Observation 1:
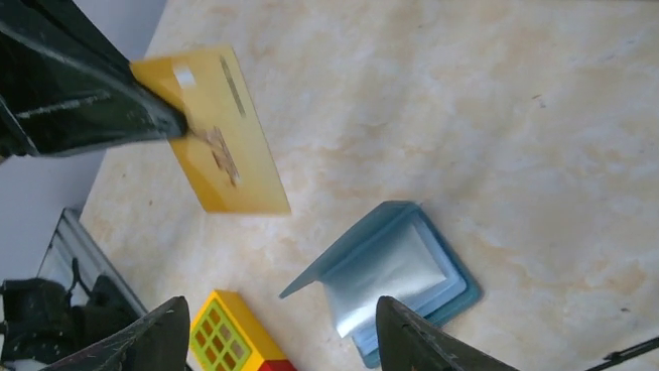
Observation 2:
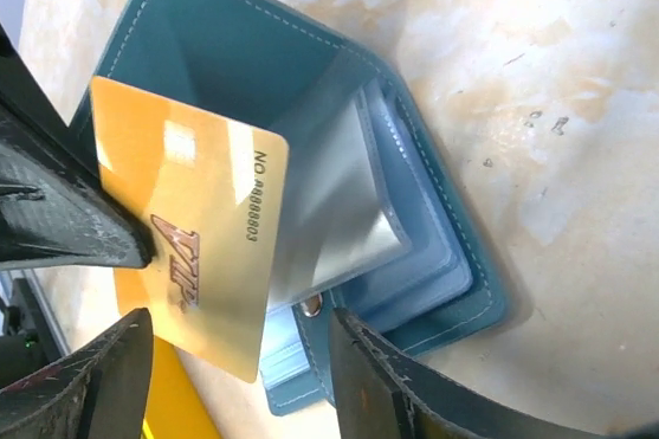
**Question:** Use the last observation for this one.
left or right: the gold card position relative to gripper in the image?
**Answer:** Left.

